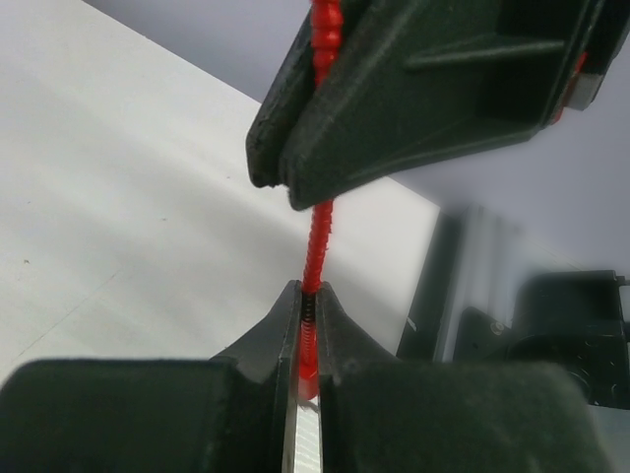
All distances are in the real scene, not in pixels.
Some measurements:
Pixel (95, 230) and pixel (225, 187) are 134 millimetres apart.
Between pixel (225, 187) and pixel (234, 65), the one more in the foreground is pixel (225, 187).
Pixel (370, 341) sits 90 millimetres from the camera.
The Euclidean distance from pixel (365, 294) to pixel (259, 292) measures 108 millimetres.
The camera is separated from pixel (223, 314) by 314 millimetres.
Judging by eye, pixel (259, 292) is 340 millimetres from the camera.
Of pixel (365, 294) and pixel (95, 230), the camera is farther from pixel (365, 294).
